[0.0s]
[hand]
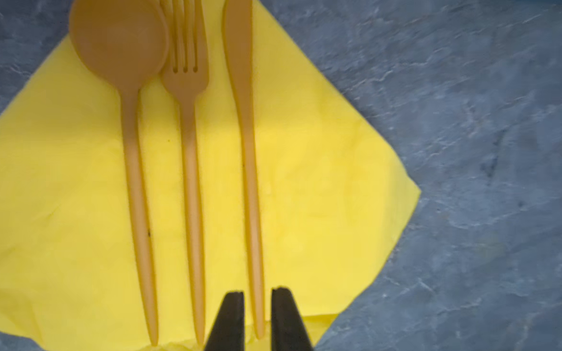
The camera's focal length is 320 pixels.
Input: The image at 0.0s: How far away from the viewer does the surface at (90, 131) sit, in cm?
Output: 15 cm.
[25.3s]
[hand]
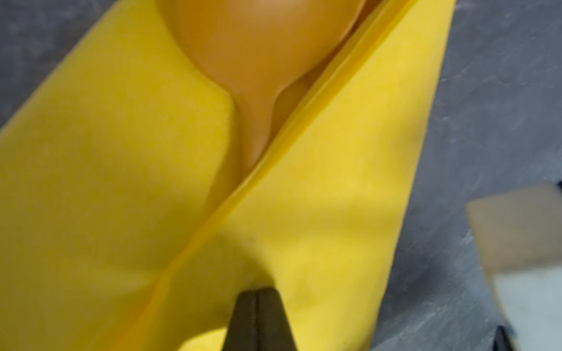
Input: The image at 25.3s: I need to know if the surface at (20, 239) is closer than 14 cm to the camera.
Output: Yes.
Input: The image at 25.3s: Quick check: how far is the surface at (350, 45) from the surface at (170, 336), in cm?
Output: 8 cm.
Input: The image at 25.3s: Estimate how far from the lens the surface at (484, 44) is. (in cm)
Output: 12 cm.
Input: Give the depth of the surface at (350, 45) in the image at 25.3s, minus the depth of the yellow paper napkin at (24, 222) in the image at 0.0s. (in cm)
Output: -7 cm.
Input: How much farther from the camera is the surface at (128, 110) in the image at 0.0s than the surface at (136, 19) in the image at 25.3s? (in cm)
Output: 9 cm.
